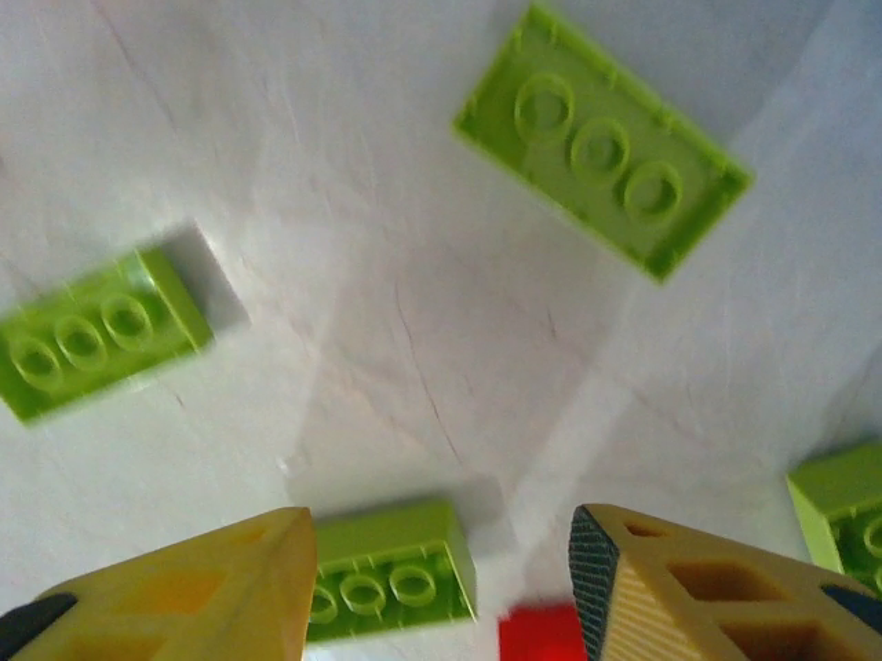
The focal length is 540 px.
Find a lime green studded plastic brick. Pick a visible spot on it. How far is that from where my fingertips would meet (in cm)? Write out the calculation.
Where the fingertips would meet: pixel (443, 536), depth ≈ 9.3 cm
Lime green studded plastic brick: pixel (558, 110), depth ≈ 12.0 cm
Ahead = object depth − fingertip depth = 12.0 − 9.3 = 2.7 cm
Right of the fingertips ≈ 2.6 cm
Down from the fingertips ≈ -8.4 cm
Total distance = √(ahead² + right² + down²) = √(2.7² + 2.6² + (-8.4)²) = 9.2 cm
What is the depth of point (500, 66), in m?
0.12
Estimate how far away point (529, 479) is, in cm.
17.1
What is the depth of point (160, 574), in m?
0.07
